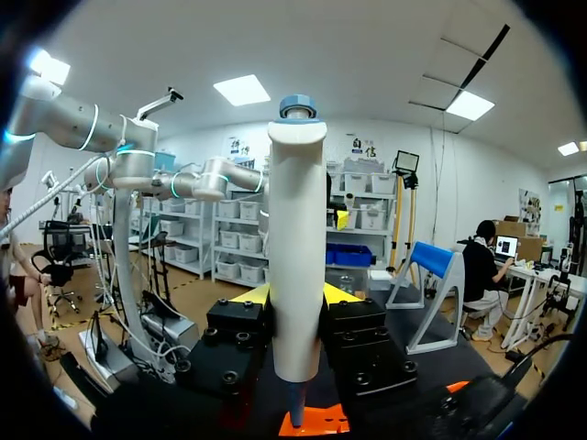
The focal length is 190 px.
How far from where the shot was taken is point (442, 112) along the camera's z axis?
73.57 inches

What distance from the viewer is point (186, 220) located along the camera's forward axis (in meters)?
3.210

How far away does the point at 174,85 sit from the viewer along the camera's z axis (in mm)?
1755

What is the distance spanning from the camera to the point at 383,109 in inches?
89.21

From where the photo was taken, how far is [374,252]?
2566 millimetres

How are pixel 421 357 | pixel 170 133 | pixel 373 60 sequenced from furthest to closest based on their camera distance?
1. pixel 170 133
2. pixel 373 60
3. pixel 421 357

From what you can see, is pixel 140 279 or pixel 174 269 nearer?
pixel 140 279

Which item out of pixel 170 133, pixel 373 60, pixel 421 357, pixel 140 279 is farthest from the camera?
pixel 170 133

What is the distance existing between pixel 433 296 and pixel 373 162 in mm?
2187

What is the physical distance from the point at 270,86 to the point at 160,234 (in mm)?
2127

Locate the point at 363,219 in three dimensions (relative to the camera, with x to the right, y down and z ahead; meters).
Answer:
(0.751, 0.061, 2.108)

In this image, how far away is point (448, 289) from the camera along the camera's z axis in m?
0.322

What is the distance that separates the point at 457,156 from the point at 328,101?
2277mm

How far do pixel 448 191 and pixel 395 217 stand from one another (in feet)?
4.566

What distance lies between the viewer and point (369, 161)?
2587 mm

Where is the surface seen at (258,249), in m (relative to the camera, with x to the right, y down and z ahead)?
(-0.506, 0.460, 2.439)

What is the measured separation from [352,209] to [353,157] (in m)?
1.008

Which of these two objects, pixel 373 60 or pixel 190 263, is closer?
pixel 373 60

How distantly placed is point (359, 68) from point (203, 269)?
3339mm

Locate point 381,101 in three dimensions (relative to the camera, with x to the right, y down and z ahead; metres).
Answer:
(1.111, -1.498, 2.081)

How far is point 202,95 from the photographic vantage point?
7.000 ft

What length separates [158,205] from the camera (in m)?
2.883

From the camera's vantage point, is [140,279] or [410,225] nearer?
[140,279]
